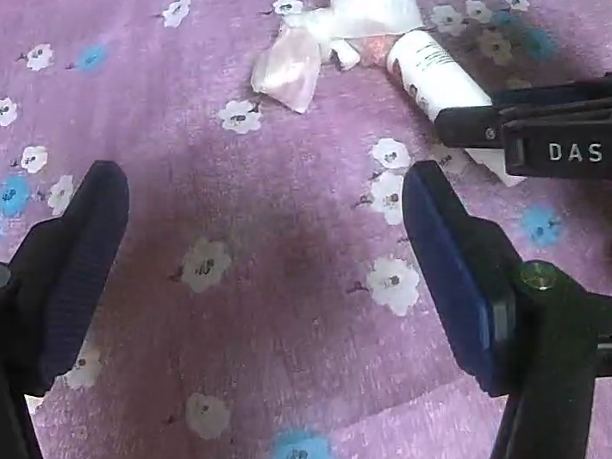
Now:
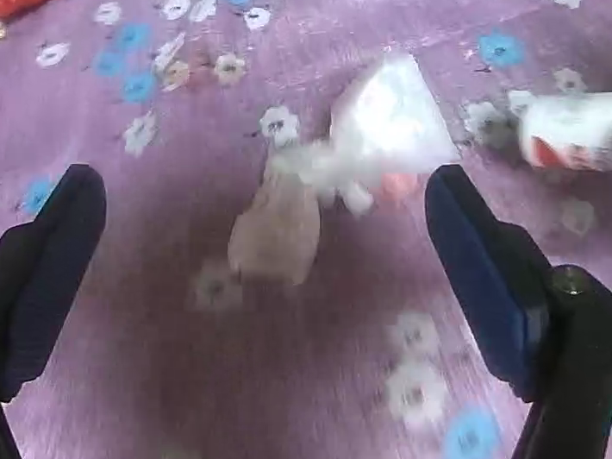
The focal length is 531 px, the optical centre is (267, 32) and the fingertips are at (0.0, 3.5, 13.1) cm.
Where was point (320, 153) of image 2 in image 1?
[322, 14]
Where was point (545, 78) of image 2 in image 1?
out of view
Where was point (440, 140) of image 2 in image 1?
[412, 17]
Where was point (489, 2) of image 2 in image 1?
out of view
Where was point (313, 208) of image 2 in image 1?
[316, 51]
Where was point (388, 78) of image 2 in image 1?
out of view
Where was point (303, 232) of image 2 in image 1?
[308, 64]
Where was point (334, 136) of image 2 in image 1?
[332, 1]
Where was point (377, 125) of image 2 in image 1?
out of view
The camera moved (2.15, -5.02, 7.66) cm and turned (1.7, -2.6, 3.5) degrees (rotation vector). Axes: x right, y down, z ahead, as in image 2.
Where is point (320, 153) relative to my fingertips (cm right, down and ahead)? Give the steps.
In image 1: (322, 14)
Lens distortion: small
With the camera's turn undone = (322, 14) rotated by (-1.7, 2.6, -3.5) degrees = (346, 26)
Disparity in y = 26 - 153 = -127 px
Pixels from centre = 26 - 32 = -6 px
Depth = (focal length * move down - pixels from centre * move ahead) / disparity = (531 * (-5.02) - (-6) * 7.66) / (-127) = (-2665.62 - (-45.96)) / (-127) = -2619.66 / (-127) = 20.6 cm
Right of the camera = (x - centre x) * depth / focal length = (320 - 267) * 20.6 / 531 = 2.1 cm
Down from the camera = (y - centre y) * depth / focal length = (153 - 32) * 20.6 / 531 = 4.7 cm
Offset = (right, down, depth) - fingertips = (2.1, 4.7, 20.6) - (0.0, 3.5, 13.1) = (2.1, 1.2, 7.5) cm
Would closing now pinch that exact spot? no
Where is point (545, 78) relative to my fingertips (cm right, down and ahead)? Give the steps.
In image 1: out of view, so can't triangulate
Depth ≈ 25.6 cm
Right of the camera ≈ 14.9 cm
Down from the camera ≈ 2.4 cm
Offset = (right, down, depth) - fingertips = (14.9, 2.4, 25.6) - (0.0, 3.5, 13.1) = (14.9, -1.1, 12.5) cm
Would closing now pinch that exact spot? no
